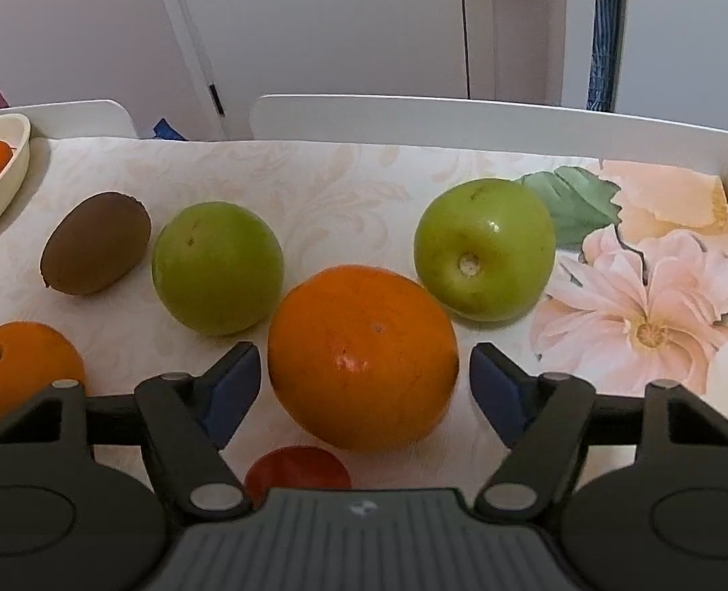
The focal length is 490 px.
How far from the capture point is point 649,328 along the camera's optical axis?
0.18 meters

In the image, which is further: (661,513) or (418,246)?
(418,246)

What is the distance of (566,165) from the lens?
0.754ft

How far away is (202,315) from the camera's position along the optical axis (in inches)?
7.35

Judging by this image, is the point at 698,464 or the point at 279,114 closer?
the point at 698,464

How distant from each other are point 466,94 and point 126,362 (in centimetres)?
113.1

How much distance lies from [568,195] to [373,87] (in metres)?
1.10

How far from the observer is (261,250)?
0.616 feet

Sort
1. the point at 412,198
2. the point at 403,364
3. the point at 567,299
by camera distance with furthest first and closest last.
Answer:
1. the point at 412,198
2. the point at 567,299
3. the point at 403,364

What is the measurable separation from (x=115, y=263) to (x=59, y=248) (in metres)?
0.03

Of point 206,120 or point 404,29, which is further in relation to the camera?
point 206,120

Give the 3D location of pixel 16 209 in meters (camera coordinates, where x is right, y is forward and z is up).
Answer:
(-0.262, 0.306, 0.056)

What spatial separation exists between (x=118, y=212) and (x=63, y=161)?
16.6 centimetres

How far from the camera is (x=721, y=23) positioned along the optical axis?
0.20 m

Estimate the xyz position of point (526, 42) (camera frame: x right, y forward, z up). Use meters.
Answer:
(0.371, 0.979, 0.560)

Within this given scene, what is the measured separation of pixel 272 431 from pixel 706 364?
6.61 inches

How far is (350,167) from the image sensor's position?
263 millimetres

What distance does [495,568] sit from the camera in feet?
0.16

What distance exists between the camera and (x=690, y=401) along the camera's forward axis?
0.254ft

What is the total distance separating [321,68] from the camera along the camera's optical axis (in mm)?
1208

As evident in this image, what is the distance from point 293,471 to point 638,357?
0.430ft

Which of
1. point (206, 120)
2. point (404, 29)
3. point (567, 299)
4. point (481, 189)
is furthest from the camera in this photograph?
point (206, 120)

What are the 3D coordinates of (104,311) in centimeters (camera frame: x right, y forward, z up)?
(-13.0, 22.9, -1.1)
